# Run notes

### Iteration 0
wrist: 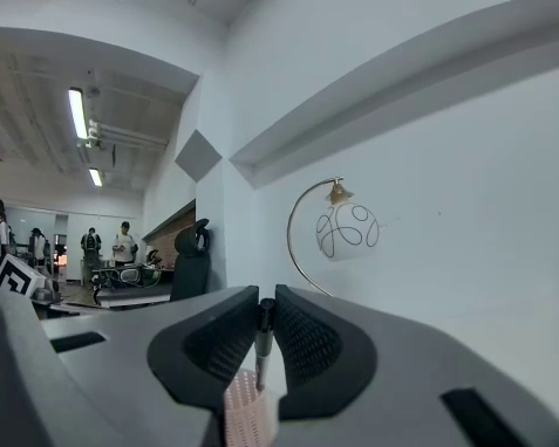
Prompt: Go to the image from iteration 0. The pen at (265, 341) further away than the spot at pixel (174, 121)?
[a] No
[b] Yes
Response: a


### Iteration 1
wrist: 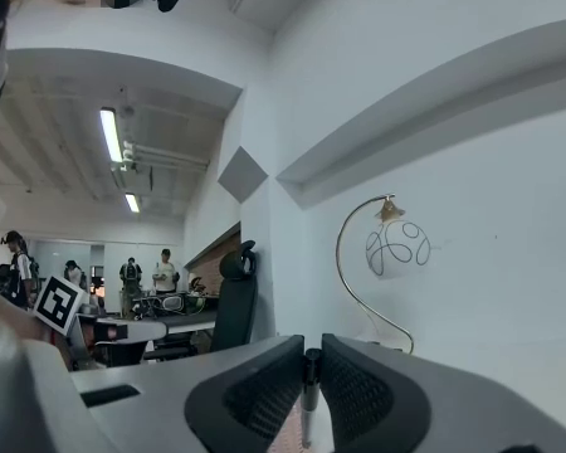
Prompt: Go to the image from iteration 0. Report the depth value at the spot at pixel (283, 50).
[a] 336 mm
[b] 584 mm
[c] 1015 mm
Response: b

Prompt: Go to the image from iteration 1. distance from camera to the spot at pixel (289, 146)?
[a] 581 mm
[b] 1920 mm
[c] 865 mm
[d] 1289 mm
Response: c

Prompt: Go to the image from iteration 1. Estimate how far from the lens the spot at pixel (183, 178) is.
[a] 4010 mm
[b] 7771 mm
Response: a

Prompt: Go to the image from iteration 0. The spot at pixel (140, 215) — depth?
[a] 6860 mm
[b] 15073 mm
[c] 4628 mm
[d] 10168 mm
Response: c

